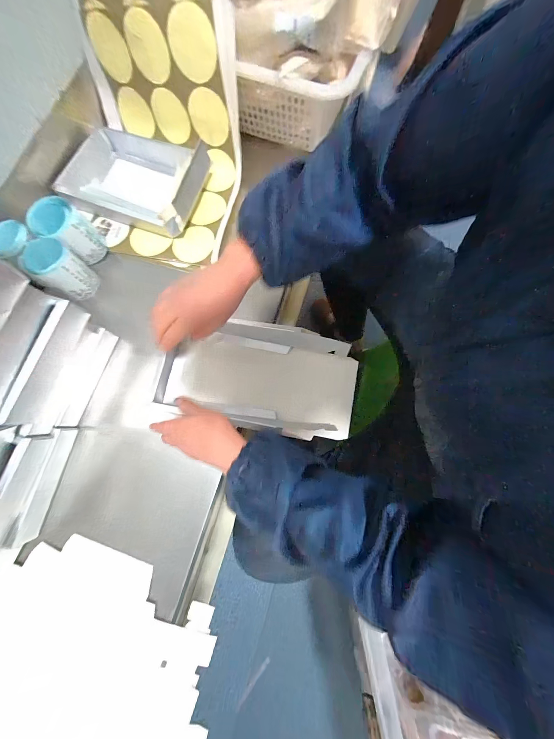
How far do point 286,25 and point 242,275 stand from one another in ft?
1.23

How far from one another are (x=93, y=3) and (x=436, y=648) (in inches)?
36.03

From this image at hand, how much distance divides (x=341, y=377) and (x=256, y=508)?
0.848 feet

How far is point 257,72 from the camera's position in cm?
41.3

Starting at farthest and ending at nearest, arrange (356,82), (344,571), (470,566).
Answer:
1. (356,82)
2. (344,571)
3. (470,566)

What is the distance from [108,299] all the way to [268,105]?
46.8cm

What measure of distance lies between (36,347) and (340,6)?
58.8 cm

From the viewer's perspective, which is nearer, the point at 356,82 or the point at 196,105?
the point at 356,82

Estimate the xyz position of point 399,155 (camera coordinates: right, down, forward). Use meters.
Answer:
(0.122, -0.213, 0.263)

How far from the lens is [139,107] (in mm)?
512

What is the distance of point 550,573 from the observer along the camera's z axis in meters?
0.19

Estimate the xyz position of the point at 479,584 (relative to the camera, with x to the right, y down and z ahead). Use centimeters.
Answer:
(15.6, 16.5, 20.3)

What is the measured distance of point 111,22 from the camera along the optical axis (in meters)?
0.43

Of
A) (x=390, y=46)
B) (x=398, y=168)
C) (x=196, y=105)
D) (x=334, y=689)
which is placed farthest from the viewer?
(x=334, y=689)

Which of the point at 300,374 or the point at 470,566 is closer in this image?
the point at 470,566

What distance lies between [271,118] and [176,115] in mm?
180

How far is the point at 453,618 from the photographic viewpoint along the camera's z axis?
195mm

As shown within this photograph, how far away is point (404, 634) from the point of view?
206 mm

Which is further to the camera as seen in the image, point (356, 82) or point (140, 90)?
point (140, 90)

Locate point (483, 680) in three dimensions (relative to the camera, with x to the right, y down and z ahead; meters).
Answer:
(0.132, 0.199, 0.168)

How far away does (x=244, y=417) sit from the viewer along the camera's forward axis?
421 millimetres

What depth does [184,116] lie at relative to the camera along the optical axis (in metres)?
0.49

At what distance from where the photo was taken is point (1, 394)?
31.0 cm
